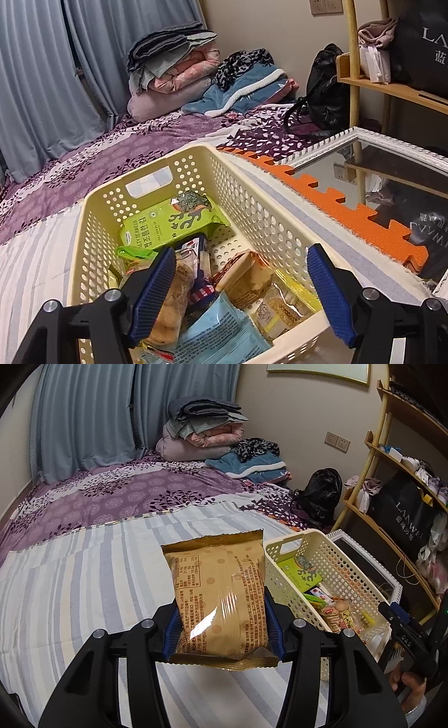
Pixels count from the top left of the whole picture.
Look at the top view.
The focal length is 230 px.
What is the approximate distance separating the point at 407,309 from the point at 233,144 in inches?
30.21

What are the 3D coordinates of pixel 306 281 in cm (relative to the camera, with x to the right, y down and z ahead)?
(6.3, 7.8, 16.3)

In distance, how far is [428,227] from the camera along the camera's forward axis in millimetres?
222

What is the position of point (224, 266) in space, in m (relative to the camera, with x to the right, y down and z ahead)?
(-0.001, 0.092, 0.243)

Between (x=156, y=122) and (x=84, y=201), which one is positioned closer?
(x=84, y=201)

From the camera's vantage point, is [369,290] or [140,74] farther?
[140,74]

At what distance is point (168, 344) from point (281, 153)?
630 millimetres

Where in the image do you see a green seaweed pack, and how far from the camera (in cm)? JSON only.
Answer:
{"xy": [166, 225], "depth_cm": 29.9}

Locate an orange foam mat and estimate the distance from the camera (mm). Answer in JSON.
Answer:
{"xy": [337, 202], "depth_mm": 307}

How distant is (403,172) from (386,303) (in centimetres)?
39.6

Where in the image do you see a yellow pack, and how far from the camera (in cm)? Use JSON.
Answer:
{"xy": [280, 304], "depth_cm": 16.2}

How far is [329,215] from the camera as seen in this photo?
28.8 centimetres

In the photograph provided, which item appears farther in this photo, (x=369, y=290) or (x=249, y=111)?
(x=249, y=111)

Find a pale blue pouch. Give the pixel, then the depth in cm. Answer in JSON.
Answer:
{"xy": [213, 343], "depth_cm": 14.3}

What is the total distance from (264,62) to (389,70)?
0.836 m

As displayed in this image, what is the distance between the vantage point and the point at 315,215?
29.4cm

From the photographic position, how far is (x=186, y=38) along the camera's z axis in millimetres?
1152

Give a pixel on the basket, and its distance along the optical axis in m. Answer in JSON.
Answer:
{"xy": [235, 180], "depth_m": 0.244}

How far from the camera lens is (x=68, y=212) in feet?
2.207

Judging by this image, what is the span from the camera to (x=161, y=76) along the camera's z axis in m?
1.219

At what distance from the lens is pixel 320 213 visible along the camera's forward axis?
295mm

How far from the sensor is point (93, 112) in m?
1.330
